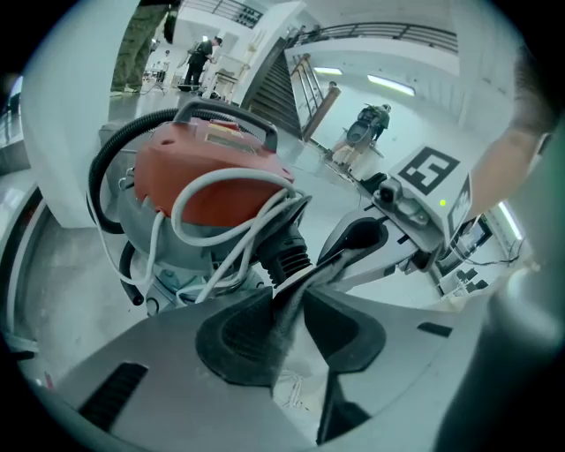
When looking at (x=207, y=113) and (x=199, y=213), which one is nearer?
(x=199, y=213)

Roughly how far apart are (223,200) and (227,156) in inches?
1.55

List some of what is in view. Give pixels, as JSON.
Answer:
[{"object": "grey cloth", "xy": [281, 327]}, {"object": "white cord", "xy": [222, 190]}]

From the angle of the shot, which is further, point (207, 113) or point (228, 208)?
point (207, 113)

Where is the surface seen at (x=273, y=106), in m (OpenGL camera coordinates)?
(-0.218, 2.233, -2.006)

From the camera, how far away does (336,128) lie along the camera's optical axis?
309.9cm

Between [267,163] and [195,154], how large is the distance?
0.072m

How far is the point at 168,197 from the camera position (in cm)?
9.3

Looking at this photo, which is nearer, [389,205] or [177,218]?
[177,218]

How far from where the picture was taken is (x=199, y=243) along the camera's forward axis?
0.098 meters

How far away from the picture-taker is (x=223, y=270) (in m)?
0.112

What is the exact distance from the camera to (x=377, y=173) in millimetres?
2313

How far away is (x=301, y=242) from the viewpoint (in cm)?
14.7

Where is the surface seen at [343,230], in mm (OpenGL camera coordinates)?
(78, -8, -168)

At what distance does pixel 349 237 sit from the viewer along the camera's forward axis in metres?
0.172

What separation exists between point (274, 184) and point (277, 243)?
6.0 cm

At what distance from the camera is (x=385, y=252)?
0.375 ft

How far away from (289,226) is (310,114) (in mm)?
3168
